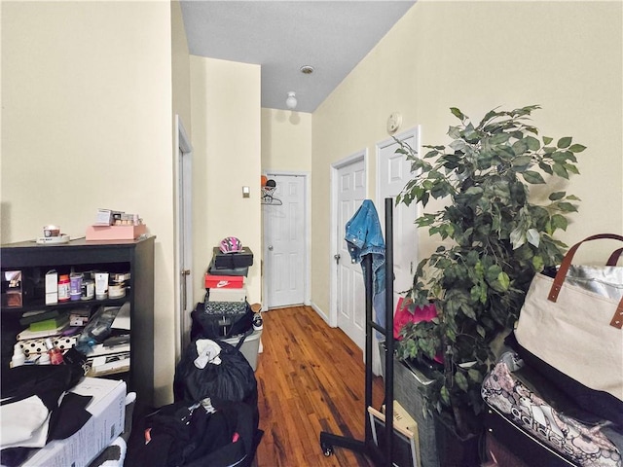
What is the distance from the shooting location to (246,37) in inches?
87.3

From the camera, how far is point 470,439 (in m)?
1.09

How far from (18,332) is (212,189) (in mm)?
1687

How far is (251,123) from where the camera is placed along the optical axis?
2668mm

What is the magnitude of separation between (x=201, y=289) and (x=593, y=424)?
262cm

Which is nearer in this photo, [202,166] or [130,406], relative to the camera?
[130,406]

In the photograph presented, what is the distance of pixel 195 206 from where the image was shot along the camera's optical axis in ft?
8.35

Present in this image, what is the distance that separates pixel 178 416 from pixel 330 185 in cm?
256

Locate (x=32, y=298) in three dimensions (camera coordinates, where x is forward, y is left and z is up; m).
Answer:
(1.18, 1.25, -0.29)

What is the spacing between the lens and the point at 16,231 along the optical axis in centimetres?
142

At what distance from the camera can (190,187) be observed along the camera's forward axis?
235cm

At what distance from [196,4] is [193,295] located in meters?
2.31

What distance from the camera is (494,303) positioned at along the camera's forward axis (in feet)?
3.52

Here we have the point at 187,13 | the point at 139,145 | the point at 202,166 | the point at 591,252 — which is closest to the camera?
the point at 591,252

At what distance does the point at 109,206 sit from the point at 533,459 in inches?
83.9

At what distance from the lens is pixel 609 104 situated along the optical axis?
37.0 inches

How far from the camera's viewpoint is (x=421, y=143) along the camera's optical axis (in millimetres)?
1832

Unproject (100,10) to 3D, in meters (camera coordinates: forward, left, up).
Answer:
(1.46, 1.16, 1.23)

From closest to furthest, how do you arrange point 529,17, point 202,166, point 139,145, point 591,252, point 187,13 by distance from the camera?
point 591,252
point 529,17
point 139,145
point 187,13
point 202,166

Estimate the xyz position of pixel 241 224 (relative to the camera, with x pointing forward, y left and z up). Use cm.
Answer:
(271, 71, 9)

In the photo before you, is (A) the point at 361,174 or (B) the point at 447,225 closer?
(B) the point at 447,225

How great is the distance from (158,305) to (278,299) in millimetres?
2314

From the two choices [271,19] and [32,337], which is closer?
[32,337]
